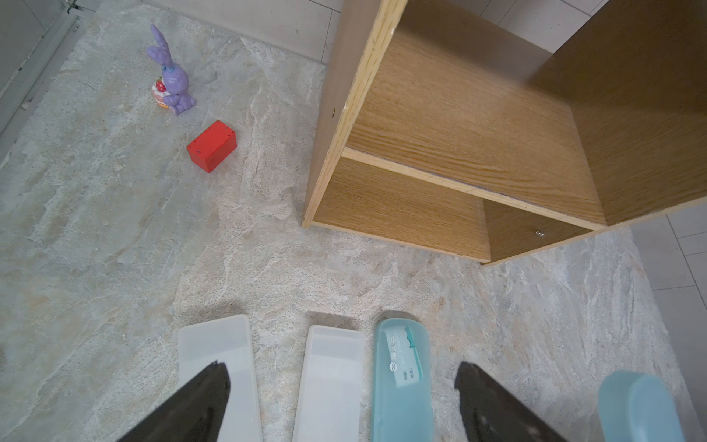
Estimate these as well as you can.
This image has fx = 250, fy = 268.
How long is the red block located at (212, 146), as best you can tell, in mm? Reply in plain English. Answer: The maximum extent of the red block located at (212, 146) is roughly 63 millimetres.
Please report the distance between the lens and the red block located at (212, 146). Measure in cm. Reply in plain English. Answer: From the lens, the red block located at (212, 146) is about 31.3 centimetres away.
